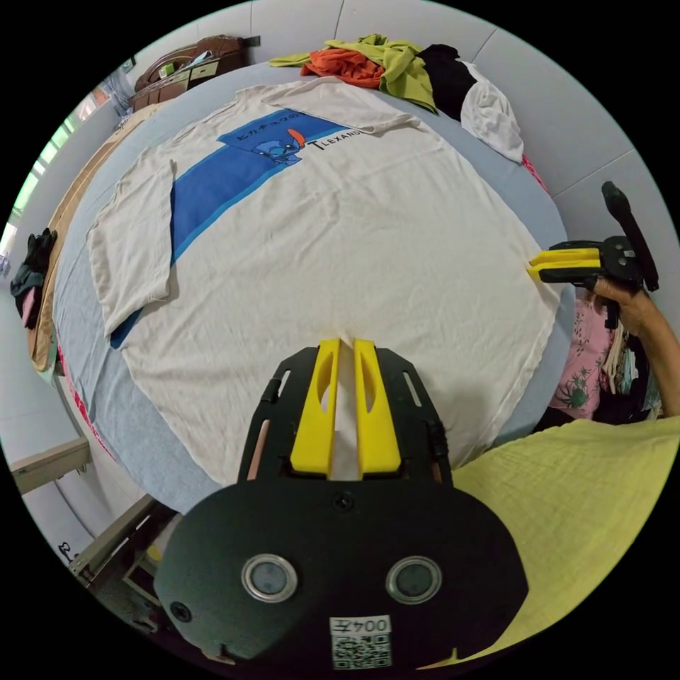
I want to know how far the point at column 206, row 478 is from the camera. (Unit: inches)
6.6 inches
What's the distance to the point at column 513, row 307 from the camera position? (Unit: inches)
8.8 inches
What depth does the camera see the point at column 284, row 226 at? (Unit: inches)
7.4 inches
